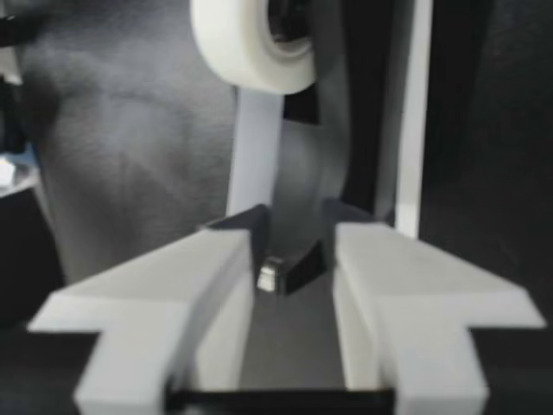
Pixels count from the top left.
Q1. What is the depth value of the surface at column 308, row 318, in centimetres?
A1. Around 28.3 cm.

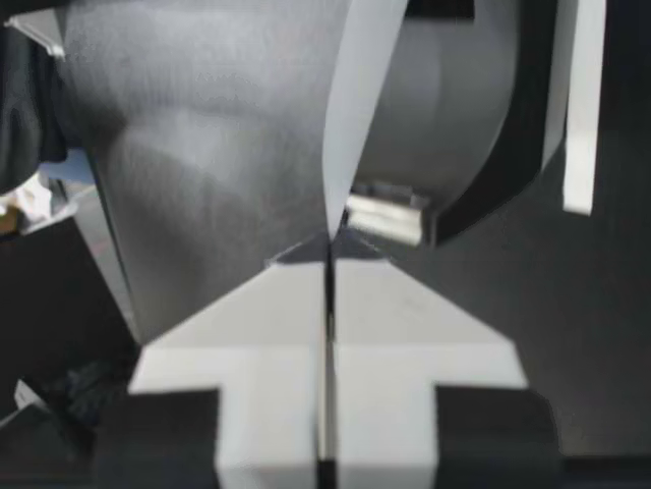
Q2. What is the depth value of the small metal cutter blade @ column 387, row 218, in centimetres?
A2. Around 17.2 cm.

